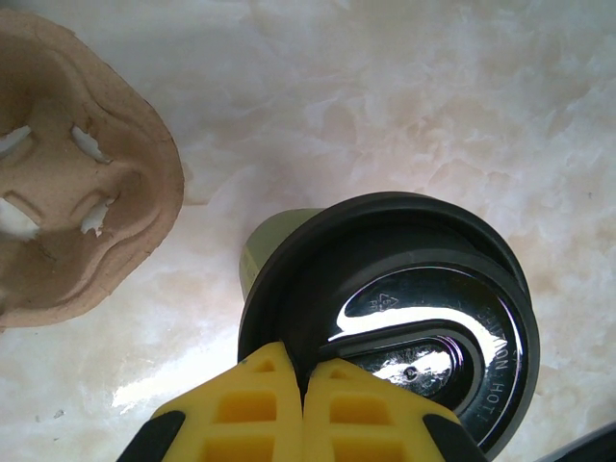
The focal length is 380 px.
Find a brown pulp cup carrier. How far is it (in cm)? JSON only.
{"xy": [61, 95], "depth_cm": 16.2}
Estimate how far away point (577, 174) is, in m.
0.281
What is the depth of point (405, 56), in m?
0.227
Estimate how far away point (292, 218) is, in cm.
20.9
